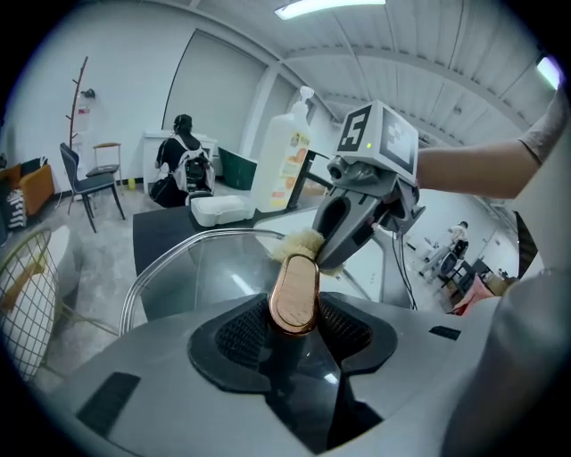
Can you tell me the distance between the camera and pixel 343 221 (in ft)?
0.463

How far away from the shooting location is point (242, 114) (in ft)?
7.300

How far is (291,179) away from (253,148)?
3.252 meters

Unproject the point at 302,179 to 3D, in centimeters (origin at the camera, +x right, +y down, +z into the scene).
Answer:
(3.7, -14.4, 38.9)

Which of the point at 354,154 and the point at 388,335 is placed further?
the point at 354,154

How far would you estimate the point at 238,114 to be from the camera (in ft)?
7.141

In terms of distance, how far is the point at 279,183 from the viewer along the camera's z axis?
298mm

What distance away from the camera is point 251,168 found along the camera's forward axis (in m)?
2.347

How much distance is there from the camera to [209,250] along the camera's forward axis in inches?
6.90

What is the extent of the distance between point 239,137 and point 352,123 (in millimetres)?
3243

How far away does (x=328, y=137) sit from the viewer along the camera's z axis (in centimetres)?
414.6

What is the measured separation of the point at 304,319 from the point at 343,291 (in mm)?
141

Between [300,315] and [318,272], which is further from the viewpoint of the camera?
[318,272]

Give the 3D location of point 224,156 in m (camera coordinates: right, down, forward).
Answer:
(-1.207, -1.306, 2.157)

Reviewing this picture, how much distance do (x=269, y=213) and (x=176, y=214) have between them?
210mm

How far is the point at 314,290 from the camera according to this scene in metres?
0.100

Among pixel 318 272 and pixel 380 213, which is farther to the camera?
pixel 380 213

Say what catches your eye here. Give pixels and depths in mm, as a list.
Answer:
- bottle (288, 157): 272 mm
